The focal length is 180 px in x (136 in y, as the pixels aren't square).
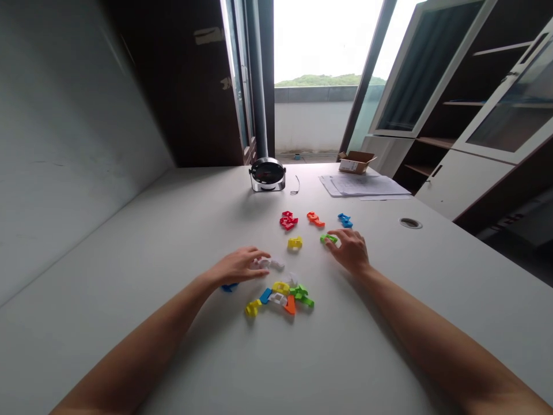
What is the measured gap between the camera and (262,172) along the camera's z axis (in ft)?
2.38

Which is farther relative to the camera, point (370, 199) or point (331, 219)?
point (370, 199)

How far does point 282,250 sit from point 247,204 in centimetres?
30.3

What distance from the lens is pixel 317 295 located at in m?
0.40

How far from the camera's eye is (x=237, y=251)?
43.2cm

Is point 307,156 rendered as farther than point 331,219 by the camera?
Yes

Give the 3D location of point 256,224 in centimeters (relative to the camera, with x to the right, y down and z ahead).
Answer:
(-6.9, 7.5, 61.6)

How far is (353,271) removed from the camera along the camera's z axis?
1.337ft

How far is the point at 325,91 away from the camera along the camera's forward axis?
92.23 inches

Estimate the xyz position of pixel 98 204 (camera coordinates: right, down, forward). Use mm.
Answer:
(-659, -17, 634)

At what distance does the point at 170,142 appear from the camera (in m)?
1.02

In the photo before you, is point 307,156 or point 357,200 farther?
point 307,156

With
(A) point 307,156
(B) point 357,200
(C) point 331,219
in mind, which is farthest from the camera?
(A) point 307,156

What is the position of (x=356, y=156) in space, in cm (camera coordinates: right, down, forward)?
(41.6, -35.5, 95.8)

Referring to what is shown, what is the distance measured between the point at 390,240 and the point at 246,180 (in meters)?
0.70

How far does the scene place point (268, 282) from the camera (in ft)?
1.38

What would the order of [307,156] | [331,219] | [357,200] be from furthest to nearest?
[307,156], [357,200], [331,219]

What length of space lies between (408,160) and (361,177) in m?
8.07

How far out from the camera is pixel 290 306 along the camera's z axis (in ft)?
1.23

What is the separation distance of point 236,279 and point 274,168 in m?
0.57

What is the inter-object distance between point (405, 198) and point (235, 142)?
928 mm

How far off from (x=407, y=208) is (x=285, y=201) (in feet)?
1.48

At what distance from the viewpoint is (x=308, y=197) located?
2.476 ft
